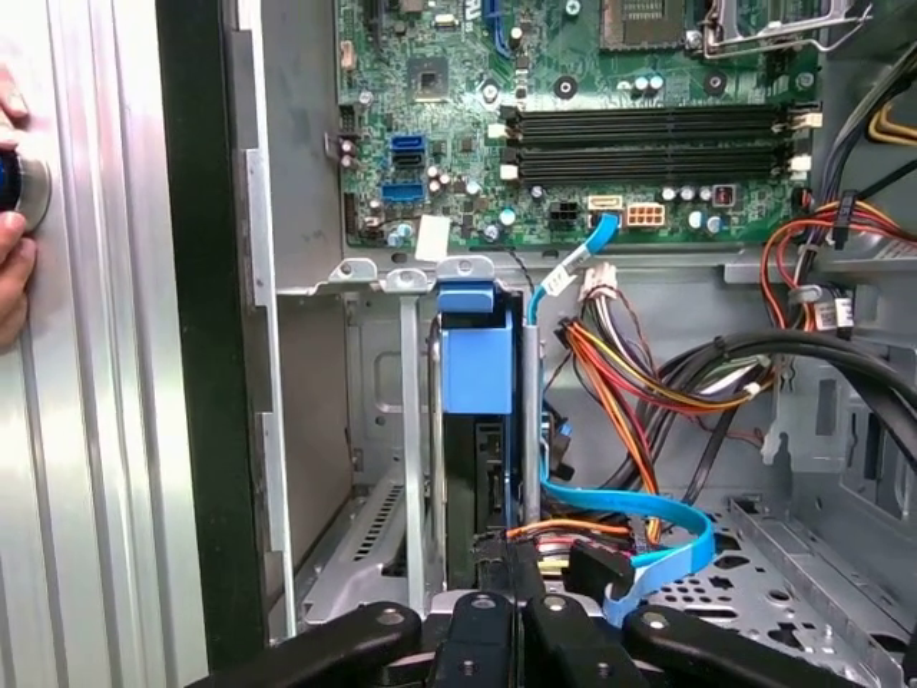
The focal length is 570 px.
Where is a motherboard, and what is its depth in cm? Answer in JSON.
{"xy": [517, 121], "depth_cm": 29.0}
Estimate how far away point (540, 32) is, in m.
0.29
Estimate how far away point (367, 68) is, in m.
0.30
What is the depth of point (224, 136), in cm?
15.5
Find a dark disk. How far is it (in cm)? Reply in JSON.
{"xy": [565, 86], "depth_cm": 29.5}
